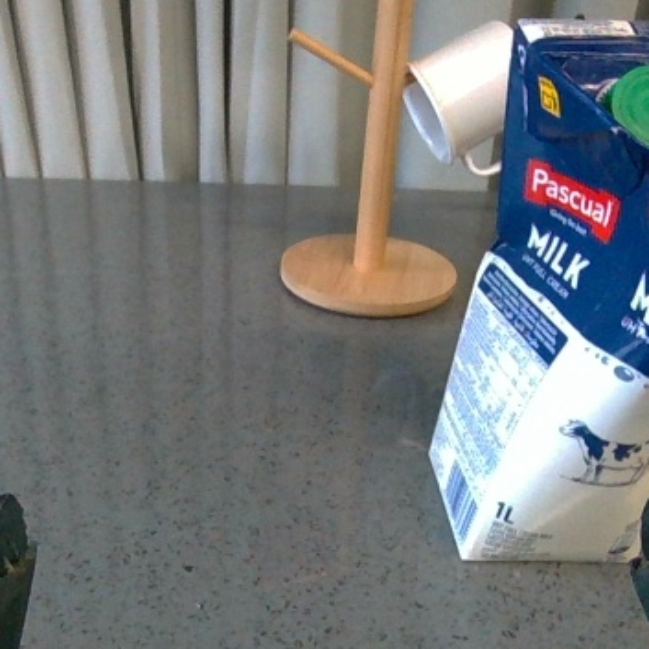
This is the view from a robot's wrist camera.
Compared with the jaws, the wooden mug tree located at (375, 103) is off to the right.
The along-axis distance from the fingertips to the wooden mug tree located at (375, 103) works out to 0.409 m.
